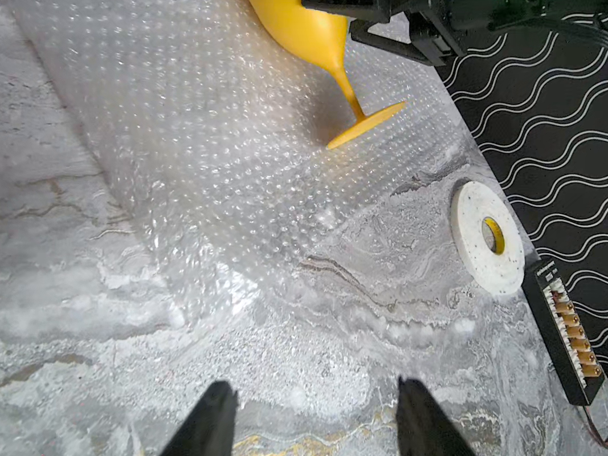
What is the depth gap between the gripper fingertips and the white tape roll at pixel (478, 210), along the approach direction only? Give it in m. 0.327 meters.
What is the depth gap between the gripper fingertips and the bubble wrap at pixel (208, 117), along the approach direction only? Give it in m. 0.211 meters.
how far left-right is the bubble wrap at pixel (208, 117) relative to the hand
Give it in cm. Left by 8.3 centimeters.
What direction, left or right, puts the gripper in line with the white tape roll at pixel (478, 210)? Right.
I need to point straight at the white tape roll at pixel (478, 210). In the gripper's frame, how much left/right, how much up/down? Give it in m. Right by 0.183 meters and down by 0.131 meters.
